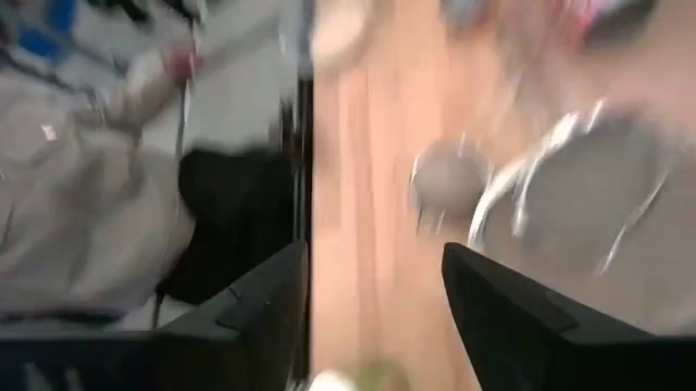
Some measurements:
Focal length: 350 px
what is distance of the spot at pixel (x=47, y=138) to the camera
Roughly 52.3 centimeters.
What distance separates the spot at pixel (x=376, y=158) from the camera?
Roughly 44.0 centimeters.
Can you tell how much farther the camera is from the spot at pixel (x=234, y=108) than from the spot at pixel (x=340, y=353)?
Roughly 160.5 centimeters.
How far from the camera would you say the spot at pixel (x=504, y=114) is?
Roughly 36.7 centimeters.
what depth is the spot at pixel (x=235, y=97) at
Roughly 202.7 centimeters.
Estimate the distance from the camera to the spot at pixel (x=308, y=142).
Roughly 50.3 centimeters.
